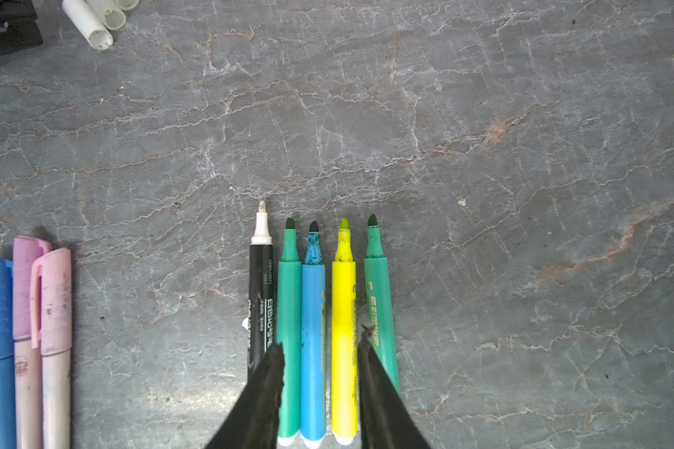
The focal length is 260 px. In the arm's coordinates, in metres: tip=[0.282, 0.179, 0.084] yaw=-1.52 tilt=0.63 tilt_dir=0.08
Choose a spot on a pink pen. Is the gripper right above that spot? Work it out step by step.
Pink pen: at (29, 247)
Where the gripper would land: (317, 319)
Error right in the image ~ -0.178 m
Error up in the image ~ 0.040 m
Image right, in the arm's axes = (cos(yaw), sin(yaw)) = (cos(-1.52), sin(-1.52)) = (0.051, -0.999)
Image up, in the arm's axes = (-sin(yaw), cos(yaw)) = (0.999, 0.051)
Move = error right * image right + error up * image up = -0.178 * (0.051, -0.999) + 0.040 * (0.999, 0.051) = (0.031, 0.180) m
New position = tip + move = (0.282, 0.179) + (0.031, 0.180) = (0.313, 0.359) m
Distance to move = sqrt(0.031**2 + 0.180**2) = 0.183 m
Lined up (within 0.02 m)? 0.183 >= 0.02, so no
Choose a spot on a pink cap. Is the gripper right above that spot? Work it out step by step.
Pink cap: at (51, 323)
Where the gripper would land: (317, 319)
Error right in the image ~ -0.157 m
Error up in the image ~ -0.001 m
Image right, in the arm's axes = (cos(yaw), sin(yaw)) = (cos(-1.52), sin(-1.52)) = (0.051, -0.999)
Image up, in the arm's axes = (-sin(yaw), cos(yaw)) = (0.999, 0.051)
Move = error right * image right + error up * image up = -0.157 * (0.051, -0.999) + (-0.001) * (0.999, 0.051) = (-0.009, 0.157) m
New position = tip + move = (0.282, 0.179) + (-0.009, 0.157) = (0.273, 0.336) m
Distance to move = sqrt((-0.009)**2 + 0.157**2) = 0.157 m
Lined up (within 0.02 m)? 0.157 >= 0.02, so no
